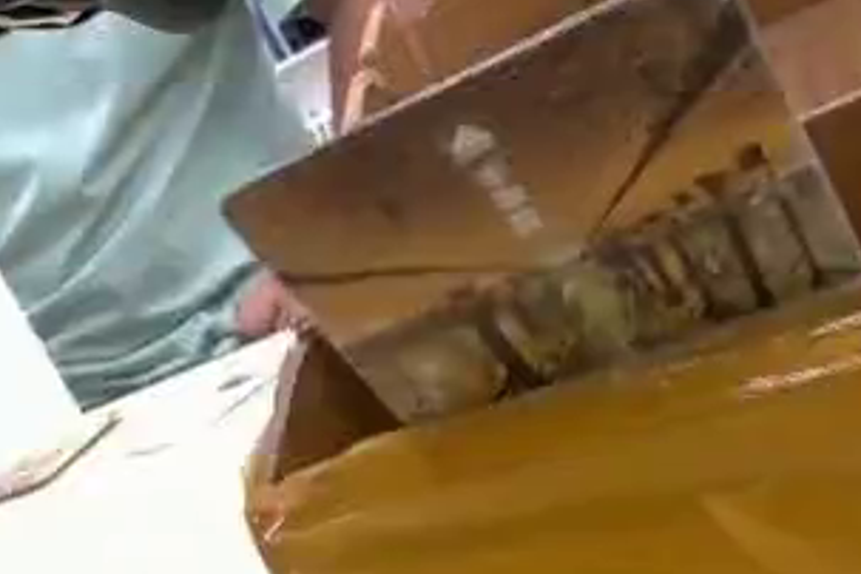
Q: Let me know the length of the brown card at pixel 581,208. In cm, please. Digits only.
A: 5.4
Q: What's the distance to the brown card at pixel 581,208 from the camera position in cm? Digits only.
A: 12.4
